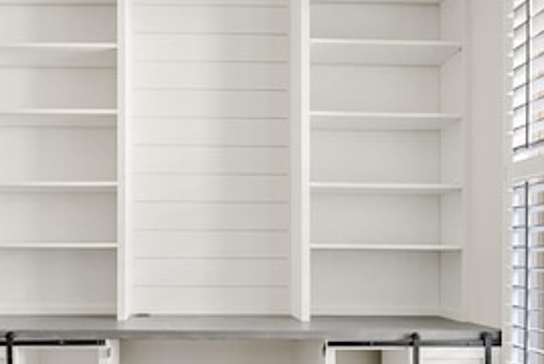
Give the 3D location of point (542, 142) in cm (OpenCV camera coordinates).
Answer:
(93, -13, 261)

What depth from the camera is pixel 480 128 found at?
3.18 m

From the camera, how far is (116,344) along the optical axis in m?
2.96

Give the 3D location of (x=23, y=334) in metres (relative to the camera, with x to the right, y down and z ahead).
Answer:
(-0.98, 0.60, 2.65)

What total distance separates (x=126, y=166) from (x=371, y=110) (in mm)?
1221

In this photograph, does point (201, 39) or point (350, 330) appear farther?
point (201, 39)

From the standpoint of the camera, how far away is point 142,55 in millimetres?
3441

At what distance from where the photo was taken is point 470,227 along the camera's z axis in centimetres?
326

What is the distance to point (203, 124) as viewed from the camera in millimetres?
3459

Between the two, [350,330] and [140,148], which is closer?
[350,330]

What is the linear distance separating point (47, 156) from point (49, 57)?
18.4 inches

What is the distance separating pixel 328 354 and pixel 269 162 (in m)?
1.04

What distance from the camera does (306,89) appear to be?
3205 mm

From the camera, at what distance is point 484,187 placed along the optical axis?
3.13 metres

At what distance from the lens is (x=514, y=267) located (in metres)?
2.79

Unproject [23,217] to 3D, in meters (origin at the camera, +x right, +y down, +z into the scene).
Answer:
(-1.21, 0.17, 3.32)

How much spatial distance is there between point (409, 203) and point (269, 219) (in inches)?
27.0

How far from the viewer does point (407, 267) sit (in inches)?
139

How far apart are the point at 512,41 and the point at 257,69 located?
3.87 ft

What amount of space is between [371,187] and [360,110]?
514mm

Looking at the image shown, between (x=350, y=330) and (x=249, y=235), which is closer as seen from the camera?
(x=350, y=330)
